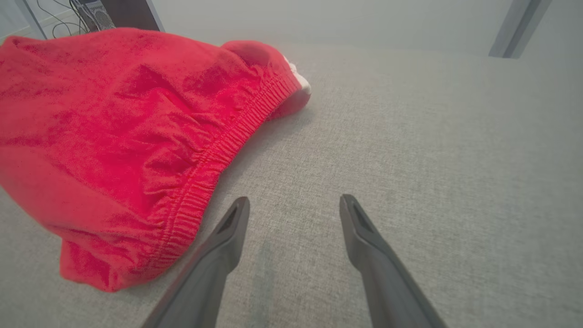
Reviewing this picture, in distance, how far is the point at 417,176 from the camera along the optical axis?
0.489 ft

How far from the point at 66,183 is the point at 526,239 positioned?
0.839 feet

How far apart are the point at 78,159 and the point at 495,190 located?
258 millimetres

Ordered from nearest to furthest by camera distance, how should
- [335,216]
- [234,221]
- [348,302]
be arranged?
[234,221] → [348,302] → [335,216]

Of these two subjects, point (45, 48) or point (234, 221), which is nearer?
point (234, 221)

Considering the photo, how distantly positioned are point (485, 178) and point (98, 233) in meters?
0.23

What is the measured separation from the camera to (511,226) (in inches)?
4.85

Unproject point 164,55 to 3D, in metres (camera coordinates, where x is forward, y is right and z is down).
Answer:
(0.167, -0.095, -0.080)

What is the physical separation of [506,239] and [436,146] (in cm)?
7.3

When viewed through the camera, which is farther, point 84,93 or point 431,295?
point 84,93

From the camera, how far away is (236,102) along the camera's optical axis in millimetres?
163

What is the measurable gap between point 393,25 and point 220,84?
1.734ft

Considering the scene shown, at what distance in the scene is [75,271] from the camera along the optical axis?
113mm

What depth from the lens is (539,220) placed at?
123mm

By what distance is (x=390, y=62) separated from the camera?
26.1cm

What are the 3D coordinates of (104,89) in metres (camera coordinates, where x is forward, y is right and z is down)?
(0.157, -0.133, -0.052)

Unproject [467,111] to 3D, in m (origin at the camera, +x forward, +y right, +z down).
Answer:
(0.192, 0.154, -0.044)

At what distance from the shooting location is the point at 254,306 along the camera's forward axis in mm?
111

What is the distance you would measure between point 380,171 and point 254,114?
0.10 metres

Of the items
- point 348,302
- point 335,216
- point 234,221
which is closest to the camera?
point 234,221

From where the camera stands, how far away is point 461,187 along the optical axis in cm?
14.2

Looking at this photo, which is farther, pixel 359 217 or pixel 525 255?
pixel 525 255

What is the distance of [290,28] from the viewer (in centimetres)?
60.9
